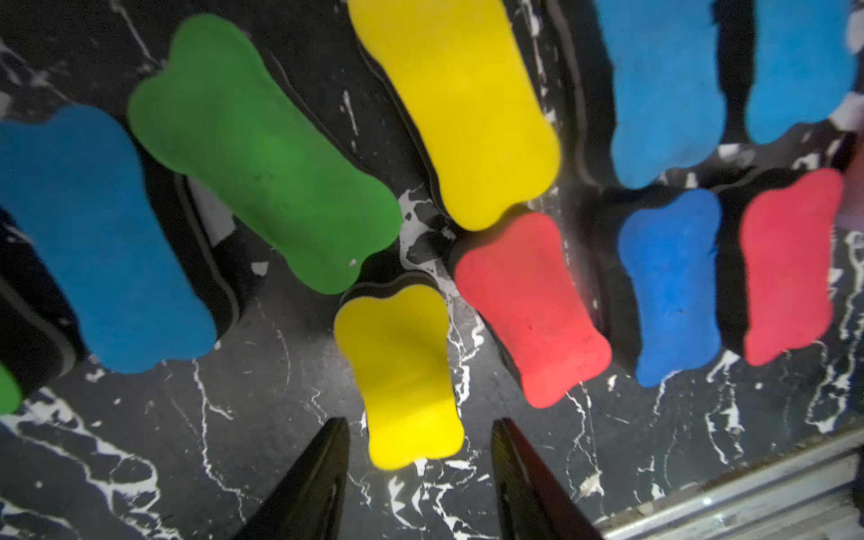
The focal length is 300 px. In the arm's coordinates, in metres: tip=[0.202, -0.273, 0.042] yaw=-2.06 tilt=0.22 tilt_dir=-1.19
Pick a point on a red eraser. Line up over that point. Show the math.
Red eraser: at (511, 276)
Spot straight below the gripper: (417, 397)
Gap right in the picture ~ 0.032 m
Gap up in the picture ~ 0.043 m
Picture right, in the arm's axes = (cos(yaw), sin(yaw)) = (cos(-2.06), sin(-2.06)) = (-0.470, -0.883)
Picture up, in the arm's axes = (-sin(yaw), cos(yaw)) = (0.883, -0.470)
Move = gap right * picture right + gap up * picture up = 0.032 * (-0.470, -0.883) + 0.043 * (0.883, -0.470) = (0.023, -0.048) m
Goal = tip + move = (0.202, -0.273) + (0.023, -0.048) = (0.225, -0.321) m
Distance to move = sqrt(0.023**2 + (-0.048)**2) = 0.053 m
Lined up already (within 0.02 m)? 0.053 >= 0.02, so no
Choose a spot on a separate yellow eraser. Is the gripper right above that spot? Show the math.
Separate yellow eraser: at (442, 46)
Spot straight below the gripper: (417, 397)
Gap right in the picture ~ 0.008 m
Gap up in the picture ~ 0.104 m
Picture right, in the arm's axes = (cos(yaw), sin(yaw)) = (cos(-2.06), sin(-2.06)) = (-0.470, -0.883)
Picture up, in the arm's axes = (-sin(yaw), cos(yaw)) = (0.883, -0.470)
Move = gap right * picture right + gap up * picture up = 0.008 * (-0.470, -0.883) + 0.104 * (0.883, -0.470) = (0.088, -0.056) m
Goal = tip + move = (0.202, -0.273) + (0.088, -0.056) = (0.290, -0.329) m
Distance to move = sqrt(0.088**2 + (-0.056)**2) = 0.104 m
Lined up (within 0.02 m)? 0.104 >= 0.02, so no
